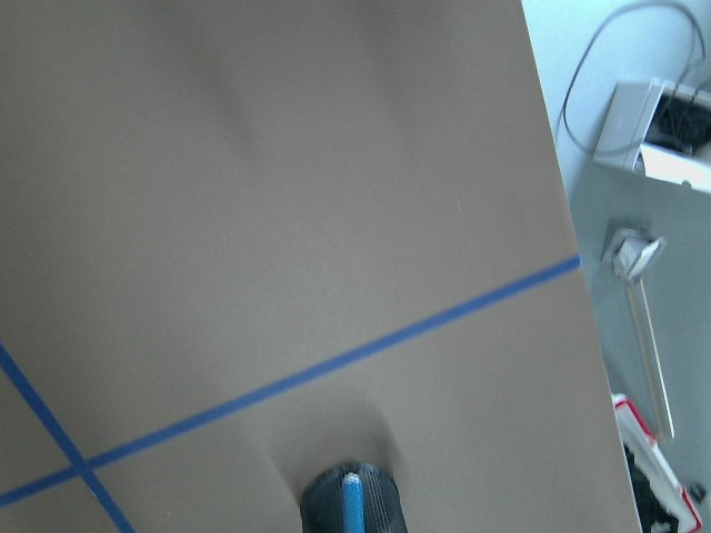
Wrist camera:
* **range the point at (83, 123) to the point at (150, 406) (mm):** 203
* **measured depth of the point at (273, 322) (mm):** 369
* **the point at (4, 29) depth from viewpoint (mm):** 288
